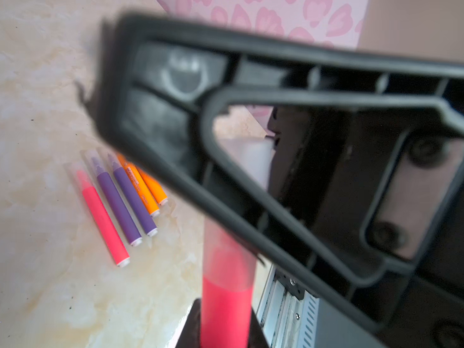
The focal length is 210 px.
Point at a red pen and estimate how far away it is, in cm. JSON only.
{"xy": [104, 223], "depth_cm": 25.3}
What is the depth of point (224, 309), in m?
0.059
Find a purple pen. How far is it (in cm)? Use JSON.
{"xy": [117, 204], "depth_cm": 27.2}
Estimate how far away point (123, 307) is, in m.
0.235
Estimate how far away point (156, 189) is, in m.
0.313
